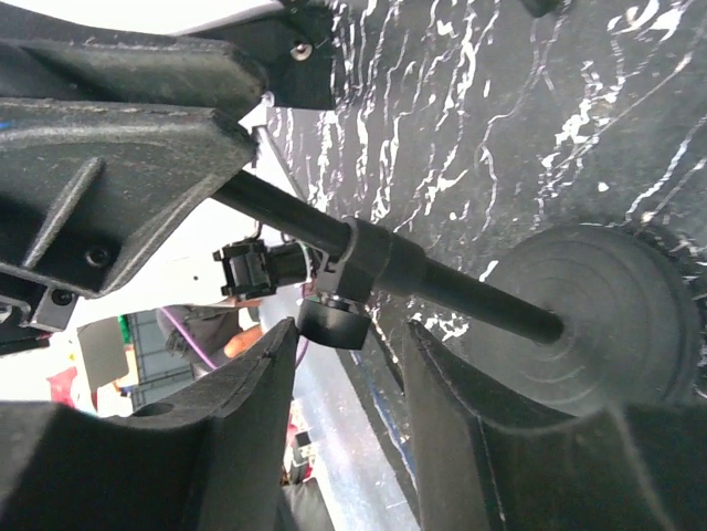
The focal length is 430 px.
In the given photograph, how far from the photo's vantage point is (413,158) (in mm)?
369

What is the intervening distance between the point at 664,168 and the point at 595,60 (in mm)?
64

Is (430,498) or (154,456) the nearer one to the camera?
(154,456)

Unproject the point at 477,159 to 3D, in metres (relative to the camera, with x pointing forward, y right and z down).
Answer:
(0.300, 0.086, -0.076)

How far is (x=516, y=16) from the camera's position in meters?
0.247

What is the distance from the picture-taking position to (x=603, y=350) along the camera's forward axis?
0.642ft

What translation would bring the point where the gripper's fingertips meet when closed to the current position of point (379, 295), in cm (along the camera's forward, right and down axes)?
(33.4, 3.0, 0.9)

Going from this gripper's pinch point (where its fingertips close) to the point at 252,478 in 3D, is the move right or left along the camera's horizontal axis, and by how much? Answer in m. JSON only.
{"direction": "left", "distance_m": 0.017}

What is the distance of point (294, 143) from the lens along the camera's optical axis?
2.085 ft

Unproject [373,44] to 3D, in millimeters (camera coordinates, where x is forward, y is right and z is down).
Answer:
(389, 18, -203)

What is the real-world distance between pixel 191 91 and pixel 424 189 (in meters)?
0.282

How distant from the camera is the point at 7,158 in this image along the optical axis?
0.100 m

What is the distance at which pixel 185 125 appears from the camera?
0.088 m

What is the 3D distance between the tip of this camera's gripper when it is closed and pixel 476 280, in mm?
58

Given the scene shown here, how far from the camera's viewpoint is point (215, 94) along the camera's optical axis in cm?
10.0

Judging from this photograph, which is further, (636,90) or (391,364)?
(391,364)

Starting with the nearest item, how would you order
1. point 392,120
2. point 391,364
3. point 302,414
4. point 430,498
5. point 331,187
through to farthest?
1. point 430,498
2. point 392,120
3. point 391,364
4. point 331,187
5. point 302,414

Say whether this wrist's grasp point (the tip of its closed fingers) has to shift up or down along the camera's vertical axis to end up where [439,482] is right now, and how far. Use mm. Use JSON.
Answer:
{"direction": "down", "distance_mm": 20}

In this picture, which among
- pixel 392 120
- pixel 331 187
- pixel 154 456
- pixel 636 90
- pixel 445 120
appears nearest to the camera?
pixel 154 456

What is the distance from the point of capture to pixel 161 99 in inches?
4.04

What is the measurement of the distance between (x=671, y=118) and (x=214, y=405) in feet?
0.709

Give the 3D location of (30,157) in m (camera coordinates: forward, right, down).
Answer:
(0.099, -0.075, -0.026)

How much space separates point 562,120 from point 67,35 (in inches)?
8.91

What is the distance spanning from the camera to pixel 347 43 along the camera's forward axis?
43.3cm

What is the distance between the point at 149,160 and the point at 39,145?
0.074 feet

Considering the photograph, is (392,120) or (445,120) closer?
(445,120)

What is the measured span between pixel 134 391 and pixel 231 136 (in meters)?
3.039
